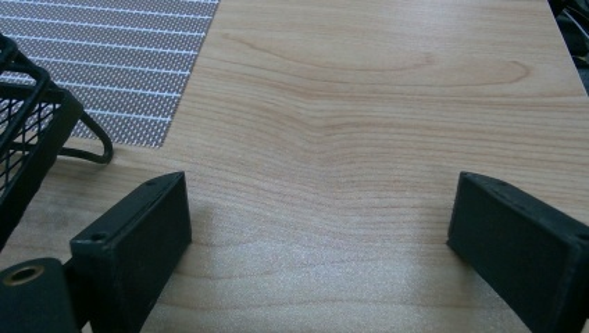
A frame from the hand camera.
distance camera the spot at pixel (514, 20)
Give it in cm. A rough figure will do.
I'd say 15 centimeters.

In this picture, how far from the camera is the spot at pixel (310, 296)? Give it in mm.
I'd estimate 92 millimeters.

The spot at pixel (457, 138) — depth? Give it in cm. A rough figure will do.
Approximately 12 centimeters.

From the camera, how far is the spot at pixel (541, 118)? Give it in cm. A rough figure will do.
Its depth is about 12 centimeters.

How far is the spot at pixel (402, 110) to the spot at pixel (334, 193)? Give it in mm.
Roughly 48 millimeters.

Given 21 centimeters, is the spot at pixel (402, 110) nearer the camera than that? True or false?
true

